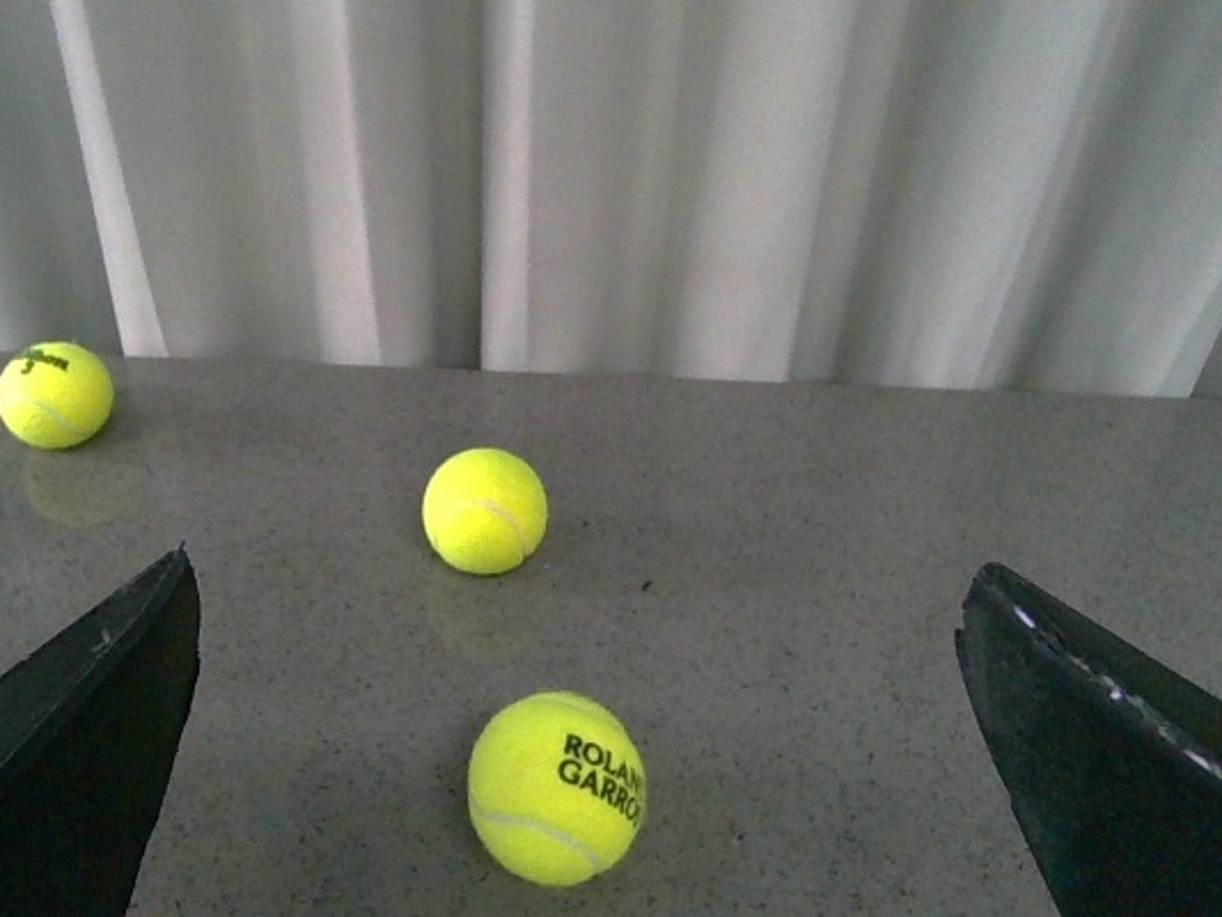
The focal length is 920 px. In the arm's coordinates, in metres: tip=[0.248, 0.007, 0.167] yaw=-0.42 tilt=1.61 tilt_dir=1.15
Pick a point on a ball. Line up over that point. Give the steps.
Ball: pixel (555, 789)
Going straight down, the gripper lands: below the image
Offset right in the image ≈ 0.009 m
Offset up in the image ≈ 0.137 m
Image right, in the arm's axes = (cos(yaw), sin(yaw)) = (cos(-0.42), sin(-0.42)) = (0.913, -0.408)
Image up, in the arm's axes = (-sin(yaw), cos(yaw)) = (0.408, 0.913)
Move = offset right * image right + offset up * image up = 0.009 * (0.913, -0.408) + 0.137 * (0.408, 0.913) = (0.064, 0.121) m
New position = tip + move = (0.248, 0.007) + (0.064, 0.121) = (0.312, 0.128) m
Length of the move = sqrt(0.064^2 + 0.121^2) = 0.137 m
Lined up before the move (within 0.02 m)? 0.137 >= 0.02, so no
